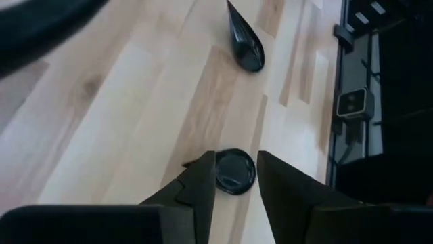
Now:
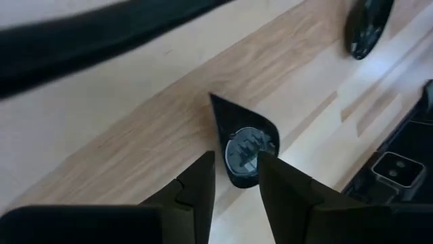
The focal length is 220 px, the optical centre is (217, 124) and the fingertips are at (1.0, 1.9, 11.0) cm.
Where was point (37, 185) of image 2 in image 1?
out of view
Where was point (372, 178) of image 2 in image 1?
[343, 119]
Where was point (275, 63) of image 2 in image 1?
[210, 117]
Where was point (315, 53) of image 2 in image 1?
[231, 91]
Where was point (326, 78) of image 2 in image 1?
[250, 95]
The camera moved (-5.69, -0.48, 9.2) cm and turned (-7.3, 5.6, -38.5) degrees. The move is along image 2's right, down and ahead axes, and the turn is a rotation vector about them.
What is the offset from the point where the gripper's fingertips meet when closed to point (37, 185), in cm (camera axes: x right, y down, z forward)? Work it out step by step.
Same point in image 1: out of view, so can't triangulate
Depth by eye ≈ 10.9 cm
Right of the camera ≈ -9.1 cm
Down from the camera ≈ 3.1 cm
From the fingertips = (right, down, depth) - fingertips = (-9.1, 3.1, 10.9) - (1.0, 1.9, 11.0) = (-10.1, 1.2, -0.1) cm
Between the fingers? no
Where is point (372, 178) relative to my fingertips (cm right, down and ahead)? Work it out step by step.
Same point in image 1: (343, 119)
Lens distortion: small
Corrected for the turn = (343, 119) rotated by (7.3, -5.6, 38.5) degrees = (302, 162)
Parallax in x = 302 - 372 = -70 px
Pixels from centre = 302 - 217 = 85 px
Depth = (focal length × move right - pixels from centre × move ahead) / parallax = (220 × (-5.69) - 85 × 9.2) / (-70) = (-1251.8 - 782) / (-70) = -2033.8 / (-70) = 29.1 cm
Right of the camera ≈ 20.8 cm
Down from the camera ≈ 7.2 cm
From the fingertips = (right, down, depth) - fingertips = (20.8, 7.2, 29.1) - (1.0, 1.9, 11.0) = (19.8, 5.3, 18.1) cm
Between the fingers? no
